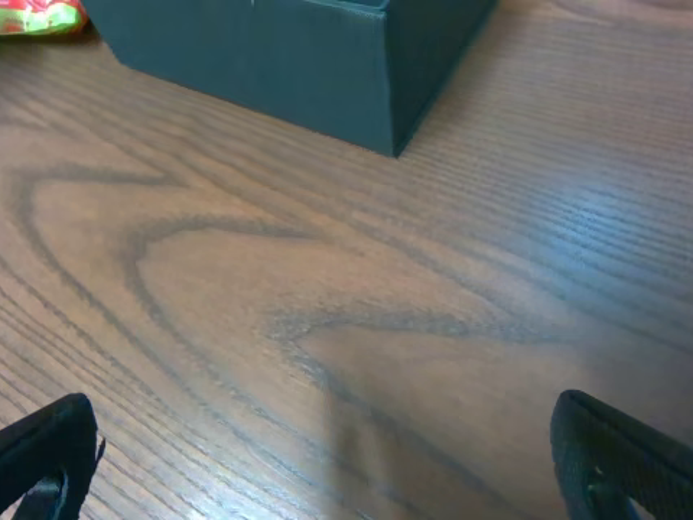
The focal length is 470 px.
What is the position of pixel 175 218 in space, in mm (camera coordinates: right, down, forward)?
(-88, -21, 236)

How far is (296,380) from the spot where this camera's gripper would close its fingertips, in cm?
9.6

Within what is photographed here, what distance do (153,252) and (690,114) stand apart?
262mm

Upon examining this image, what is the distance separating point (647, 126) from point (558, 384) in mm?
133

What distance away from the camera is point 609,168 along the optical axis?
21.6 centimetres

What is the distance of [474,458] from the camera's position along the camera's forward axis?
0.17 m

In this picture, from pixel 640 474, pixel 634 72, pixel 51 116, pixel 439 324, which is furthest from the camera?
pixel 51 116

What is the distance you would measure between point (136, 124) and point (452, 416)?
0.778ft

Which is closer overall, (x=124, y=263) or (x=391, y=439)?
(x=391, y=439)

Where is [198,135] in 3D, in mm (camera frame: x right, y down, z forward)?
(-85, -71, 262)

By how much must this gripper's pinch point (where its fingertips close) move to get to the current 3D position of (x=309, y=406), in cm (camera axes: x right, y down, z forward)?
(-0.8, 2.3, 8.8)

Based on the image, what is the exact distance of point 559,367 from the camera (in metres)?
0.18

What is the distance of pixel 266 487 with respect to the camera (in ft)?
0.56

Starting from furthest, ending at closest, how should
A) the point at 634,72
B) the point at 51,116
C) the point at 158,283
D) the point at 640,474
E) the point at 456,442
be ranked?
the point at 51,116 → the point at 634,72 → the point at 158,283 → the point at 456,442 → the point at 640,474

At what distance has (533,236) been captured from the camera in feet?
0.67

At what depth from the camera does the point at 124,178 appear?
0.832ft

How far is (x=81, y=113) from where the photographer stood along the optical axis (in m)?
0.29

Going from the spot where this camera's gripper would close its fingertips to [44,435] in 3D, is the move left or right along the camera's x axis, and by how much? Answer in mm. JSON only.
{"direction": "left", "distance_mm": 46}

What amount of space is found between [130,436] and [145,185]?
0.13 meters

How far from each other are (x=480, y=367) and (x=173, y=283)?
0.14 meters

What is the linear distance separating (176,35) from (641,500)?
263 millimetres

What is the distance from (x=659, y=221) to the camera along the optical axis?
0.660ft

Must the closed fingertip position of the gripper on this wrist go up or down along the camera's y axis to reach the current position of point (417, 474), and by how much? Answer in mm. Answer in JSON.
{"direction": "down", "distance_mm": 42}

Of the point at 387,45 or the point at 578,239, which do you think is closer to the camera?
the point at 387,45

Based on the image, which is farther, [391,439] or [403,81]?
[403,81]

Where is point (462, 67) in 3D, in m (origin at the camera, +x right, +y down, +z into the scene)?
(0.063, -0.105, 0.258)

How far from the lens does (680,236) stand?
0.646ft
